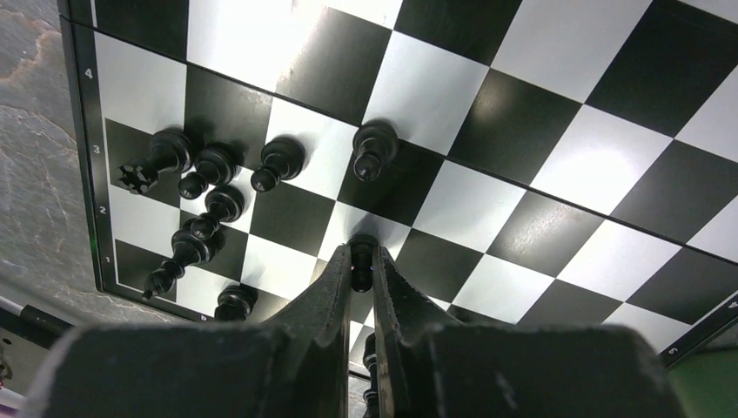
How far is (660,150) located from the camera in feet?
0.394

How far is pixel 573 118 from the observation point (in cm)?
11.9

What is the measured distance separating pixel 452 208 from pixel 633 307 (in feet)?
0.297

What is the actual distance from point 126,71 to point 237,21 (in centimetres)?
4.8

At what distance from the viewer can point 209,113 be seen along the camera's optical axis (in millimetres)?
136

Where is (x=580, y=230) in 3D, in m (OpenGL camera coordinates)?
(0.080, -0.008, -0.140)

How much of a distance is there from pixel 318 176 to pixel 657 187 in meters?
0.119

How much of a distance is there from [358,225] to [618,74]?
0.329 feet

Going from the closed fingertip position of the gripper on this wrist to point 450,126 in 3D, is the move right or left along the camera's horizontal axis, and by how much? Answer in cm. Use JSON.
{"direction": "right", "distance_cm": 3.0}

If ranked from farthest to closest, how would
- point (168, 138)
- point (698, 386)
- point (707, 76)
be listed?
point (698, 386)
point (168, 138)
point (707, 76)

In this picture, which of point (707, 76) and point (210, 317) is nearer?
point (707, 76)

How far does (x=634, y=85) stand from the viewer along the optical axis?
11.1 cm

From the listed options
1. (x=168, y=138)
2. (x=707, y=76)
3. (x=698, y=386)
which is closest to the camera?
(x=707, y=76)

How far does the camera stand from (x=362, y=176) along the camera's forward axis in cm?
11.5

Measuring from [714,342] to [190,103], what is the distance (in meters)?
0.259

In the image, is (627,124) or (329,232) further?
(329,232)

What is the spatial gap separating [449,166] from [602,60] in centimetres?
5.5

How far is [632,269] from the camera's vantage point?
0.146 m

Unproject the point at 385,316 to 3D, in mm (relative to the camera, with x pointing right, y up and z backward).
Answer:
(4, -23, -82)

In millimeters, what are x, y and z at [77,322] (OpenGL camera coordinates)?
(-196, -76, -251)

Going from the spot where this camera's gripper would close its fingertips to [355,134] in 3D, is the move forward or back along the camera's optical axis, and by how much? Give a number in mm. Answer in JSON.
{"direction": "back", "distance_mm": 21}

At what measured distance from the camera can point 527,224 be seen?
14.1 centimetres

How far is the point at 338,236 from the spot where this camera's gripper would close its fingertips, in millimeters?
14

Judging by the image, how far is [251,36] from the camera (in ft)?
0.392

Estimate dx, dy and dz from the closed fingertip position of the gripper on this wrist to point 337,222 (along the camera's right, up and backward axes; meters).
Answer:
(-0.010, 0.012, -0.004)

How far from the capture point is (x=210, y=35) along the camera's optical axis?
121 millimetres

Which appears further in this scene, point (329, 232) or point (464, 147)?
point (329, 232)
